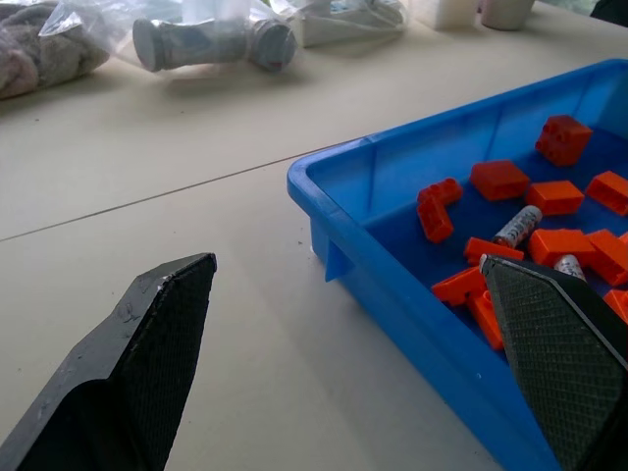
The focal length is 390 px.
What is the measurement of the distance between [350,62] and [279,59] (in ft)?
0.303

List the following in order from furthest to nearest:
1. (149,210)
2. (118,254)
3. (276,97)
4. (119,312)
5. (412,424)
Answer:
1. (276,97)
2. (149,210)
3. (118,254)
4. (412,424)
5. (119,312)

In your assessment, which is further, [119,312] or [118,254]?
[118,254]

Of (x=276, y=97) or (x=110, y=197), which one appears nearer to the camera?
(x=110, y=197)

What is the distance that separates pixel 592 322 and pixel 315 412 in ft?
0.422

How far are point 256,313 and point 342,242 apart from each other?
6.5 centimetres

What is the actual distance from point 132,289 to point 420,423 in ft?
0.464

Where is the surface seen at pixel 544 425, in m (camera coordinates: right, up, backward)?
(0.045, -0.036, -0.074)

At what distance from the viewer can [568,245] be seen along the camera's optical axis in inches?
8.61

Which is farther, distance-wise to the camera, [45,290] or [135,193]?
[135,193]

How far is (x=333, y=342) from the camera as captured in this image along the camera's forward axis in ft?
0.627

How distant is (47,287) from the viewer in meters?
0.205

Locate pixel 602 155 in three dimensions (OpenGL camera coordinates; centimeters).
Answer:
(24.0, 7.0, -31.5)

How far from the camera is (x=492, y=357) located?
4.84 inches

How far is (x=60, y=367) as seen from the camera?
0.059 m

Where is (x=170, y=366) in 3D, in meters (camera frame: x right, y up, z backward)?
(-0.026, -0.024, -0.071)

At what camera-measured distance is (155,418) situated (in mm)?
66

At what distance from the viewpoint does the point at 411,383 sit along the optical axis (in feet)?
0.582

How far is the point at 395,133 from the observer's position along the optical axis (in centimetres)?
22.0

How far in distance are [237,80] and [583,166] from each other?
32.5cm

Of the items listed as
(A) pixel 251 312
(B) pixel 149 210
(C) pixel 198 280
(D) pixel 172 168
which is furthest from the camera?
(D) pixel 172 168

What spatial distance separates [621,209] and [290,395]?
0.253 meters

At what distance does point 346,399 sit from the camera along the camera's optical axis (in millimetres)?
171
